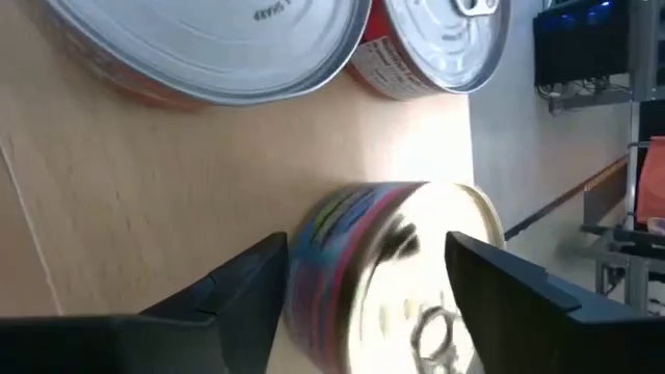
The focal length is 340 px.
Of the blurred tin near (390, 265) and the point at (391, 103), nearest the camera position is the blurred tin near (390, 265).
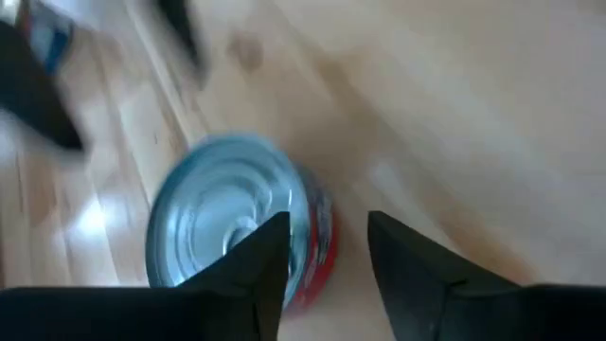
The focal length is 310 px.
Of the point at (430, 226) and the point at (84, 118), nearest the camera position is the point at (430, 226).
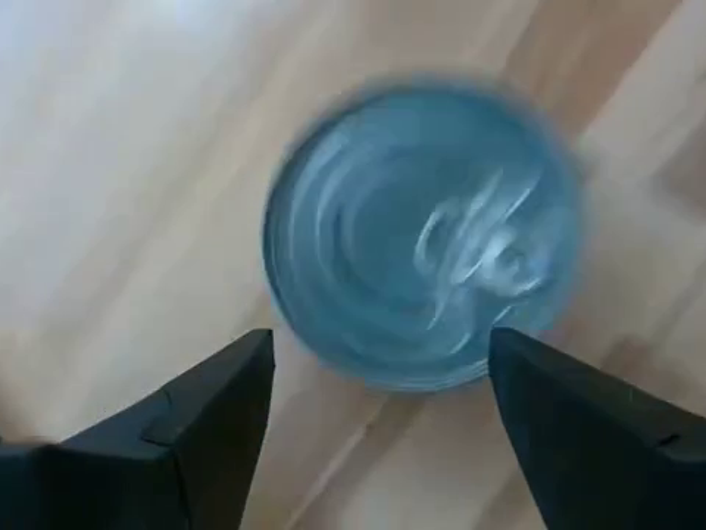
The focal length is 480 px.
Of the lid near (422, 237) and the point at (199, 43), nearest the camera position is the lid near (422, 237).
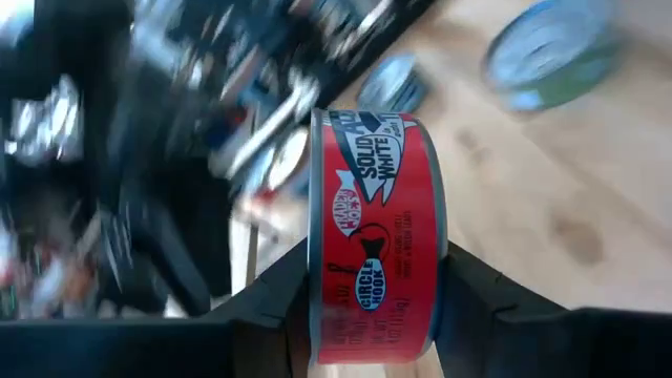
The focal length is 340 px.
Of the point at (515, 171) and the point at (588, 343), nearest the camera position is the point at (588, 343).
